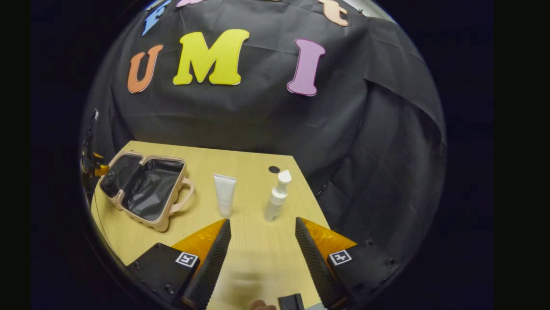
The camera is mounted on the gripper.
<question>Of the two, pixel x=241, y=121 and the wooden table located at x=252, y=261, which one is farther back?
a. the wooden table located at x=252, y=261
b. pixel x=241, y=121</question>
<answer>b</answer>
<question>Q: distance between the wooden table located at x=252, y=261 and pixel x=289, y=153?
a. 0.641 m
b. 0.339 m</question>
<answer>a</answer>
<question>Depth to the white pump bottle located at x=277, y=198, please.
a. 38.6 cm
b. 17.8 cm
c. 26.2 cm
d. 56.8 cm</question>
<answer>a</answer>
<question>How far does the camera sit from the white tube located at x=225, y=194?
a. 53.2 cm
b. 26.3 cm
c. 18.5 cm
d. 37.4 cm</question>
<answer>d</answer>
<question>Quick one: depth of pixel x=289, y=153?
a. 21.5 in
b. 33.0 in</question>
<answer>b</answer>
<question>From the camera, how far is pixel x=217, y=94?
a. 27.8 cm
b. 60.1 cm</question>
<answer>b</answer>
